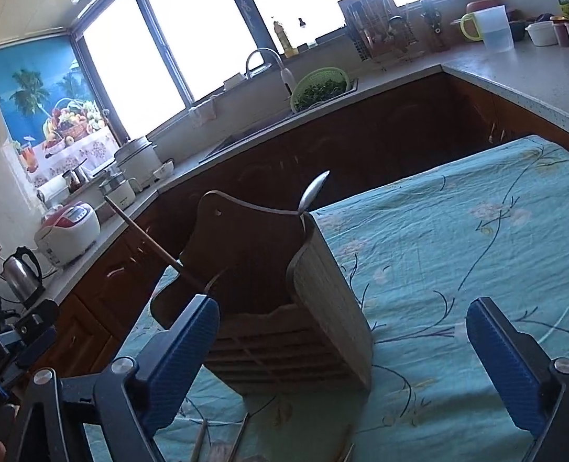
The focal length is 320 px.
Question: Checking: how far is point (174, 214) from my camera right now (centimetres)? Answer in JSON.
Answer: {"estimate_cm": 156.3}

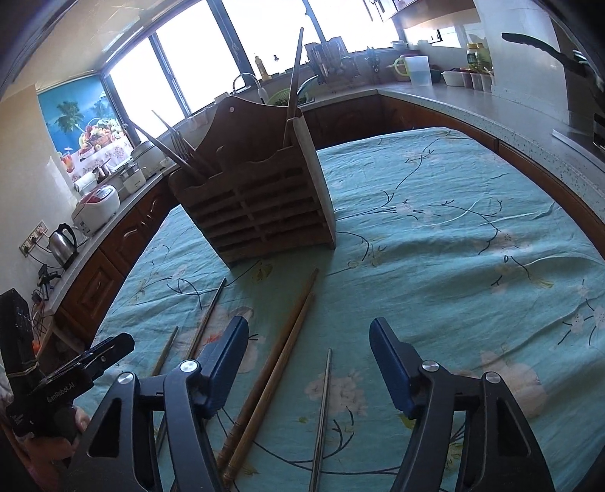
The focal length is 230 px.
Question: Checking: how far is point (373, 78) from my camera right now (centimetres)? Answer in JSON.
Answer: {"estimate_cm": 114.1}

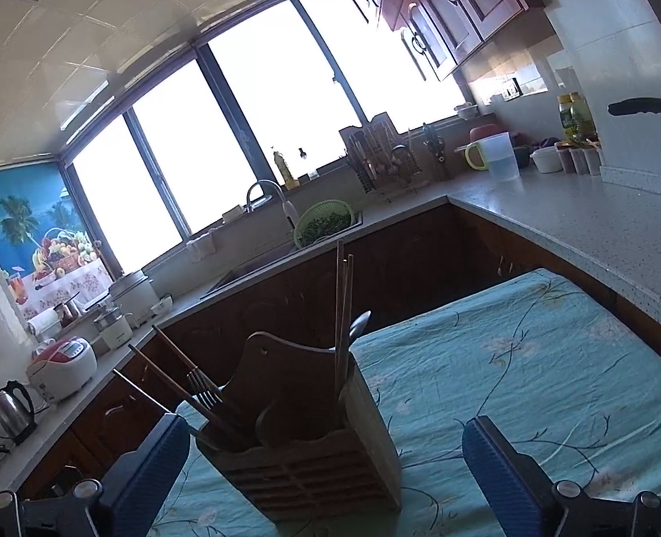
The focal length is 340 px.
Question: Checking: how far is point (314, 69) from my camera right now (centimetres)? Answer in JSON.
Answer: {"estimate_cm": 206.2}

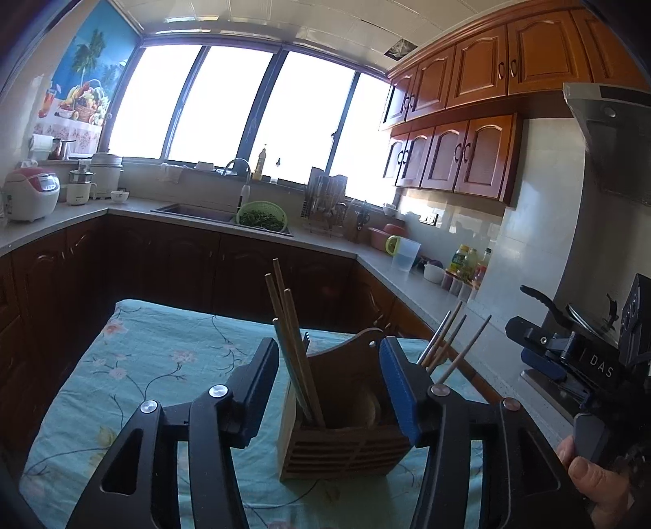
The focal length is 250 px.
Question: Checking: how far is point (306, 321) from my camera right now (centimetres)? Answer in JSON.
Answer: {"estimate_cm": 139.9}

